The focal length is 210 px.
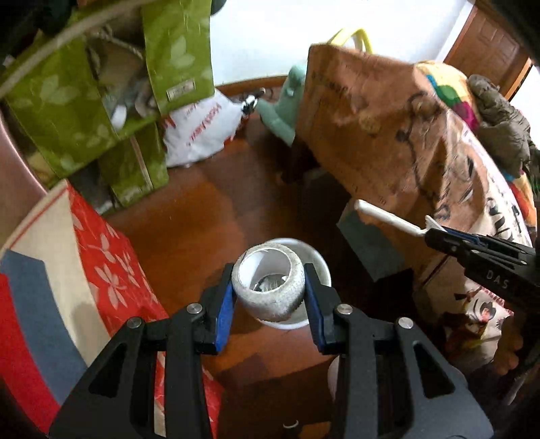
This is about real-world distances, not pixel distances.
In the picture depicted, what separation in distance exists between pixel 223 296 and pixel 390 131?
36.1 cm

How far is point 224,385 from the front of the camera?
1.358ft

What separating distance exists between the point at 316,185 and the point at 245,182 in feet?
0.85

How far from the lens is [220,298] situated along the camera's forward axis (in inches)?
3.29

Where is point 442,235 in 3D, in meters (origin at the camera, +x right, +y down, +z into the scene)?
(0.156, 0.016, 0.140)

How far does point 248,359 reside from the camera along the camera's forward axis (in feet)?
1.51

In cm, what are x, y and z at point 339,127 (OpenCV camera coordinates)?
(13.6, -17.8, 36.2)

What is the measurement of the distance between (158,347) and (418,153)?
359 millimetres

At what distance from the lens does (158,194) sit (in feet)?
2.01

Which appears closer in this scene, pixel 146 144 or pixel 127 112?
pixel 127 112

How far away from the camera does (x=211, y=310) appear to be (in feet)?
0.25

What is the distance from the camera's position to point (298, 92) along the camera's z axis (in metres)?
0.54

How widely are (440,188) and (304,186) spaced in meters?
0.51

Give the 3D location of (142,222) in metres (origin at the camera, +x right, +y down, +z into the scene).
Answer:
(-0.400, 0.014, 0.563)

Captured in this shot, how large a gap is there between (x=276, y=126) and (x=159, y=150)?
38.8cm

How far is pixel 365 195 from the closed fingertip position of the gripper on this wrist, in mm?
280

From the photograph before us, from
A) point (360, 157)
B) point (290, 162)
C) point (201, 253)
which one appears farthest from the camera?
point (290, 162)

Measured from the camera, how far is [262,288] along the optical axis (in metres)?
0.12

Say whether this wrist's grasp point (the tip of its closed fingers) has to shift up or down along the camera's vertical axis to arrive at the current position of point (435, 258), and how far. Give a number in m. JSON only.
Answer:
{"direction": "down", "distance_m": 0.040}

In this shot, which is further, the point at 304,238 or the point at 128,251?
the point at 304,238

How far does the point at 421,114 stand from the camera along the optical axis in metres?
0.24

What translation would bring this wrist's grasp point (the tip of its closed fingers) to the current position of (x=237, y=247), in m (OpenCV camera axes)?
(-0.096, 0.050, 0.461)

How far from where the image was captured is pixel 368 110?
1.022 feet

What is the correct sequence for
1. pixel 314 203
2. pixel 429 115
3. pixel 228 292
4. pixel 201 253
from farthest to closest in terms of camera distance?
pixel 314 203, pixel 201 253, pixel 429 115, pixel 228 292

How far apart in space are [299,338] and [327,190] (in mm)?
512

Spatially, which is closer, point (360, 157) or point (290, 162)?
point (360, 157)

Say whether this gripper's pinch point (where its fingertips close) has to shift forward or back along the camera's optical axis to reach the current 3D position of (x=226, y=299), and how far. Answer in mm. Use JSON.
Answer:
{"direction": "back", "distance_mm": 44}
